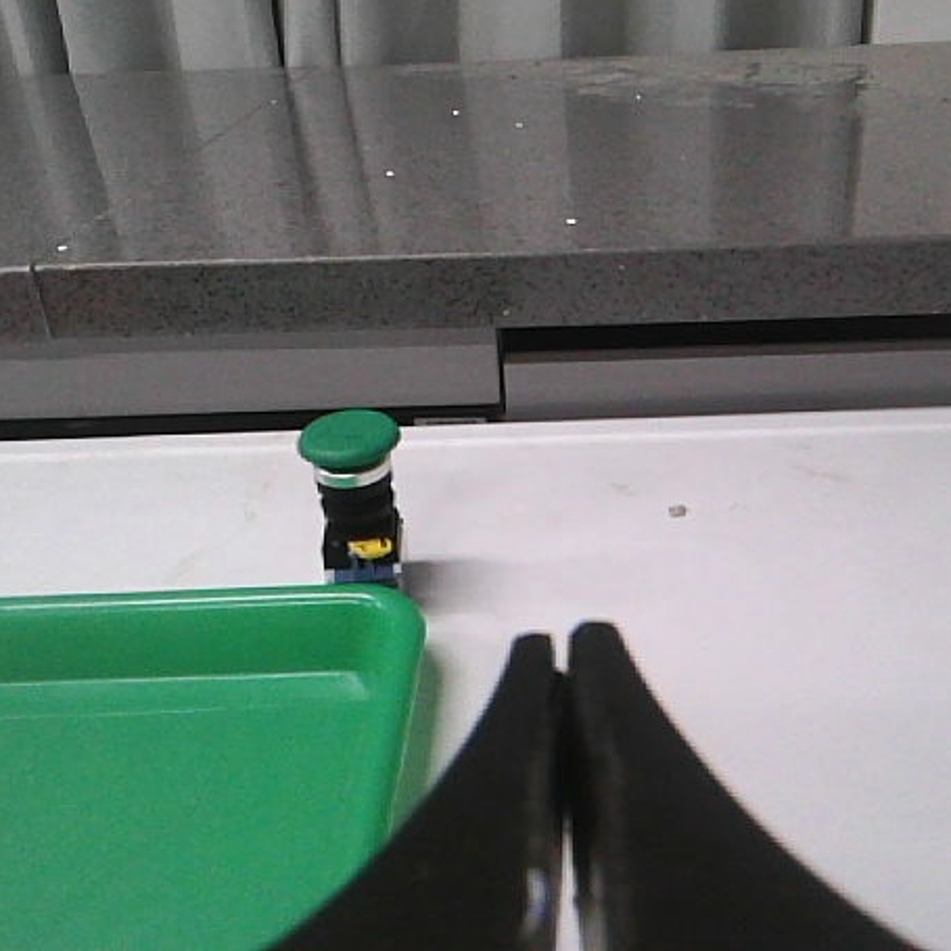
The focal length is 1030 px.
Q1. Nudging the green button at pixel 352,496 sideways with fingers on its right side in the camera's view: away from the gripper or toward the gripper?
[a] away from the gripper
[b] toward the gripper
A1. a

Q2. Quick one, camera's view: which side of the green button at pixel 352,496 is farther from the gripper, left or right?
[a] right
[b] left
A2. b

